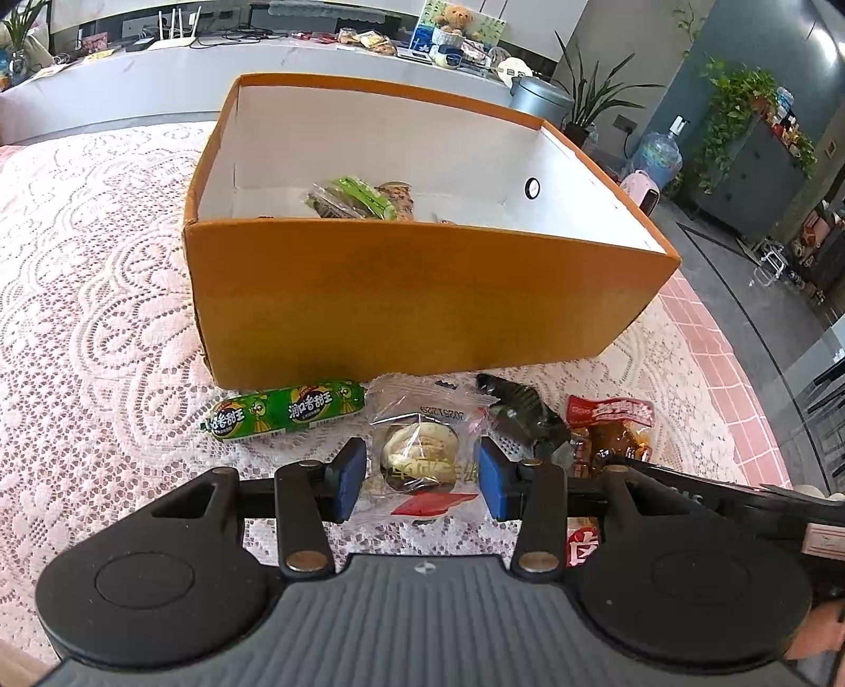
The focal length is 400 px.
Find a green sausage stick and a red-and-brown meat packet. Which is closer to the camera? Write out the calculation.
Green sausage stick: pixel (285, 412), depth ≈ 18.4 cm
Red-and-brown meat packet: pixel (615, 423), depth ≈ 22.8 cm
Depths: 18.4 < 22.8
Closer to the camera: green sausage stick
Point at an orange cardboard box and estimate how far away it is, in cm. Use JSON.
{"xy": [422, 300], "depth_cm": 18.2}
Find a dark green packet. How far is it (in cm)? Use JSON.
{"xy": [520, 409], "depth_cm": 22.7}
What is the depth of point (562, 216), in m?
0.33
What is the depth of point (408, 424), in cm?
14.5
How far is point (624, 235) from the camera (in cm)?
26.8
